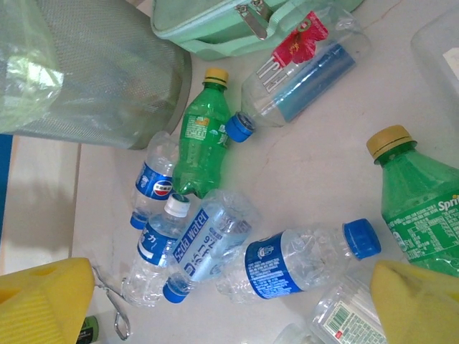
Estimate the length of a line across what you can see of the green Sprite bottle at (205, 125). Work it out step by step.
Physical size ≈ 15.5 cm
Edge pixels: (193, 193), (216, 68)
Size in the image = √((216 − 193)² + (193 − 68)²) = 127 px
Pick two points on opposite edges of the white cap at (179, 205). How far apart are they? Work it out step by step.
Physical size ≈ 3.0 cm
Edge pixels: (166, 201), (188, 209)
Size in the image = √((188 − 166)² + (209 − 201)²) = 23 px
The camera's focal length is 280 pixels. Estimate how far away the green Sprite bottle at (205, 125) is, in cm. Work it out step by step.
Distance from the camera = focal length × physical size ÷ size in the image = 280 × 15.5 ÷ 127 = 34.2 cm
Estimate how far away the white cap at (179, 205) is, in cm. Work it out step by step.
Distance from the camera = focal length × physical size ÷ size in the image = 280 × 3.0 ÷ 23 = 36.5 cm
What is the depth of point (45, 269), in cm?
8.2
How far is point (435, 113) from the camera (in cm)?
22.7
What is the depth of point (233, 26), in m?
0.305
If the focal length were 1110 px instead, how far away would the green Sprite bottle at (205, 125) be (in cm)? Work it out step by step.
Distance from the camera = focal length × physical size ÷ size in the image = 1110 × 15.5 ÷ 127 = 135.5 cm
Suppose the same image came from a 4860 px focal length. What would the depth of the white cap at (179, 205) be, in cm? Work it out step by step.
Distance from the camera = focal length × physical size ÷ size in the image = 4860 × 3.0 ÷ 23 = 633.9 cm
